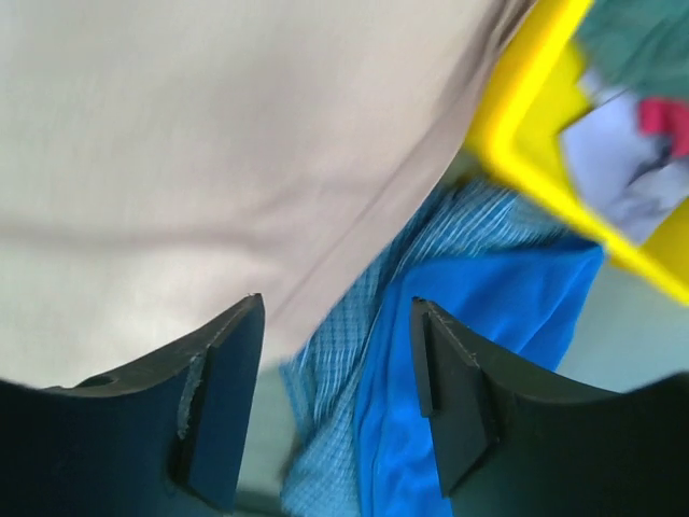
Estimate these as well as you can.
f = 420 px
Could you check which is nearer to the camera, pixel 211,437 or pixel 363,124?
pixel 211,437
Could you check which is nearer to the camera, pixel 188,87 or pixel 668,281?
pixel 188,87
Could you check which is nearer to the camera, pixel 340,321 or pixel 179,84?
pixel 179,84
need distance pixel 340,321 to pixel 188,87
16.4 cm
For this image, determine the depth of pixel 464,30.
26.6 cm
Pixel 211,437 from pixel 363,124, distance?
21.5 cm
Between pixel 179,84 and pixel 668,281, how far is it?
35.3 cm
